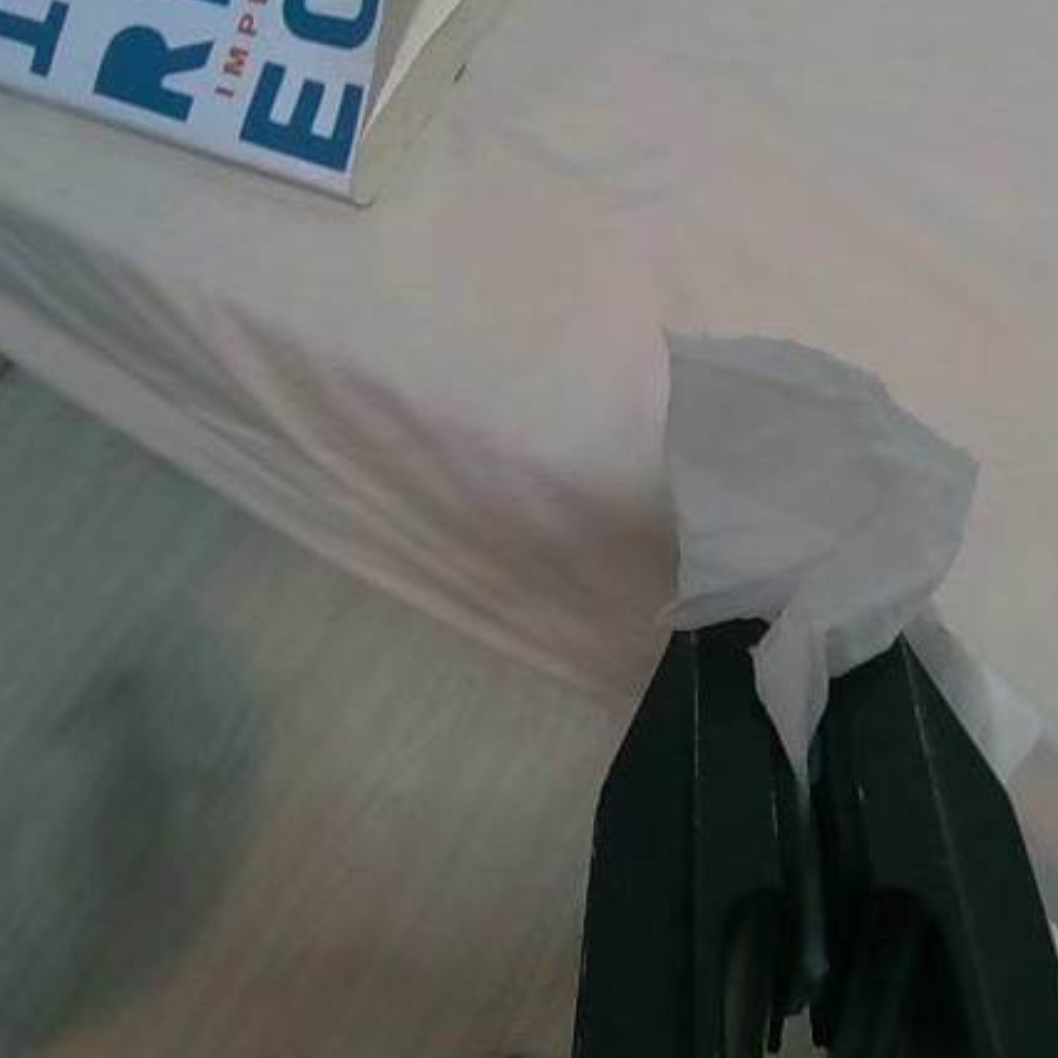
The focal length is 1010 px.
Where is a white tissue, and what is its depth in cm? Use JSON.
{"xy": [823, 505], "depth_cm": 9.0}
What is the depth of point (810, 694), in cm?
7.6
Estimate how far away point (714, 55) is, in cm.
26.8
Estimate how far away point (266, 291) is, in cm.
27.0
